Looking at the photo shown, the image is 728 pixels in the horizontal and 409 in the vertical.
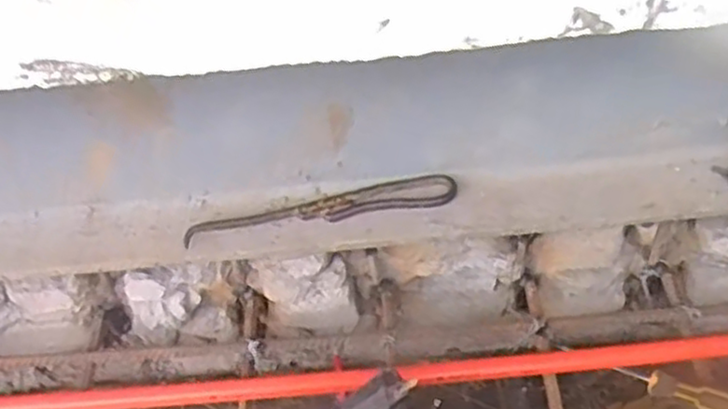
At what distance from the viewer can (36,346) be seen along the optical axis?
866 millimetres

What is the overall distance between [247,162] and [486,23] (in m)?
0.315

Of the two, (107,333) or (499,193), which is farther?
(107,333)

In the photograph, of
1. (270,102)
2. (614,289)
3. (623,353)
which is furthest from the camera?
(614,289)

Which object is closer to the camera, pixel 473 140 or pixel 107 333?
pixel 473 140

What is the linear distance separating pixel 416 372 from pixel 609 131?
0.298 m

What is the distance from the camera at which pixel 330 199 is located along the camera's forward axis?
732mm

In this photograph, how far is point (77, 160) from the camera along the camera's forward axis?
0.711m

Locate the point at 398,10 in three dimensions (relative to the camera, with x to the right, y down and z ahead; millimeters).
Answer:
(22, -124, 470)

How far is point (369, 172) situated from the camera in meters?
0.738

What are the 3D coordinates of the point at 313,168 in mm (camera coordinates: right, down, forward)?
(-50, -35, 720)

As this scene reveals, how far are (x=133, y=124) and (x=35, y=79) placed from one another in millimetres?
178

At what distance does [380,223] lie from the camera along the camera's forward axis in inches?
27.78

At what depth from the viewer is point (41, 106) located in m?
0.643

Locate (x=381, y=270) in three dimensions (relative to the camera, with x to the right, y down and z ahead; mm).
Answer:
(20, 75, 829)

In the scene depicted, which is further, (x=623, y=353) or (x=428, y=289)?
(x=428, y=289)

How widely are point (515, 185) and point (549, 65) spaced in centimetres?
13.2

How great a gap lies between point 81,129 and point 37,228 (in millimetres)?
134

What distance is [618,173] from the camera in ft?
2.303

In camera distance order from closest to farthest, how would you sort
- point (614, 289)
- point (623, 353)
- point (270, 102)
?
point (270, 102)
point (623, 353)
point (614, 289)

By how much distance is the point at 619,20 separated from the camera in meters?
0.483

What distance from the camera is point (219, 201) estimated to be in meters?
0.747

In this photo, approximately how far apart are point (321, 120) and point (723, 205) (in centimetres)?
38.8
